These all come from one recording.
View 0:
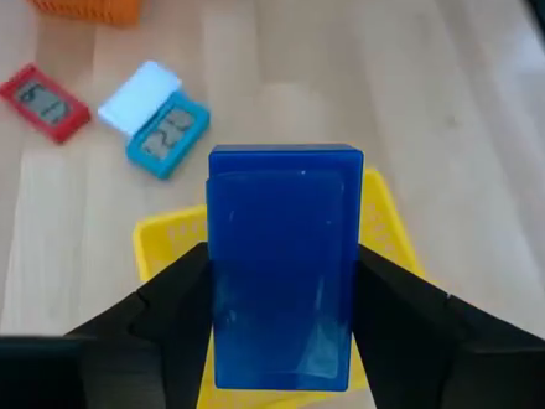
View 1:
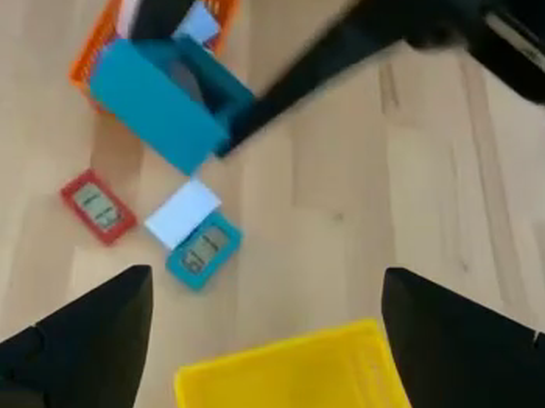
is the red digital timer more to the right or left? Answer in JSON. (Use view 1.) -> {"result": "left"}
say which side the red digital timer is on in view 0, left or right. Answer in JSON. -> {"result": "left"}
